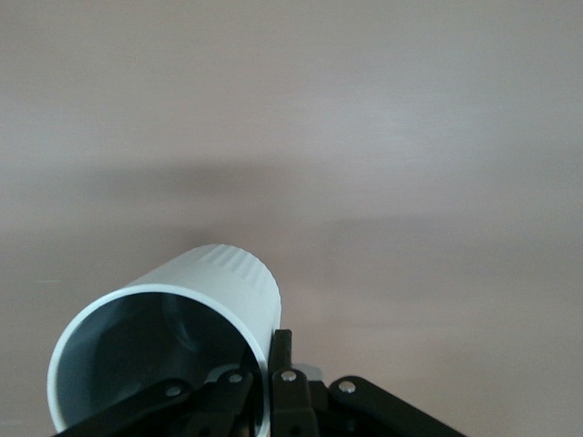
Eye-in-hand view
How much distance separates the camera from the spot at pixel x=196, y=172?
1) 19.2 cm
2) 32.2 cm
2
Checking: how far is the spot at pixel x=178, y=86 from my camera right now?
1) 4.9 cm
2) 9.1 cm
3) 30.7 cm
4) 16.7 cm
3
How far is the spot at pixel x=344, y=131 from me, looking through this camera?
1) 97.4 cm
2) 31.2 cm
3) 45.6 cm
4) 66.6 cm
2
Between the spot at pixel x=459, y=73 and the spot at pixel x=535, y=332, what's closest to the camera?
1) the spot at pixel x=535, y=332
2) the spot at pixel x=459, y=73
2
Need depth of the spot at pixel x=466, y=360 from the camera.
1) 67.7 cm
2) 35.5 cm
2
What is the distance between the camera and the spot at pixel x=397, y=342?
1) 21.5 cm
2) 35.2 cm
2
